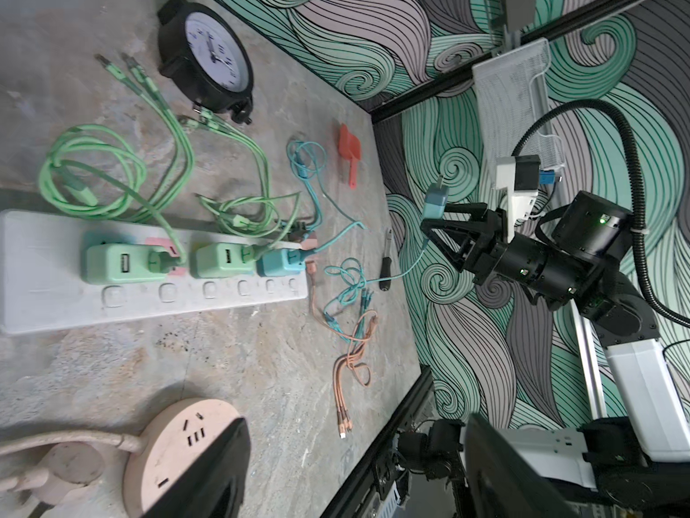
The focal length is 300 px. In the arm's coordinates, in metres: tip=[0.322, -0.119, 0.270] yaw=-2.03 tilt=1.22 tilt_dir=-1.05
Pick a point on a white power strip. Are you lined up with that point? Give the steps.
White power strip: at (41, 298)
Where the gripper would land if lowered straight down: (60, 418)
Offset right in the picture ≈ -0.041 m
Offset up in the picture ≈ 0.070 m
Picture right, in the arm's axes = (cos(yaw), sin(yaw)) = (cos(-2.03), sin(-2.03)) = (-0.443, -0.896)
Picture up, in the arm's axes = (-sin(yaw), cos(yaw)) = (0.896, -0.443)
Move = offset right × picture right + offset up × picture up = -0.041 × (-0.443, -0.896) + 0.070 × (0.896, -0.443) = (0.081, 0.006) m
Goal = tip + move = (0.322, -0.119) + (0.081, 0.006) = (0.403, -0.113) m
Distance to move = √(0.081² + 0.006²) = 0.081 m
Lined up (within 0.02 m)? 0.081 ≥ 0.02, so no
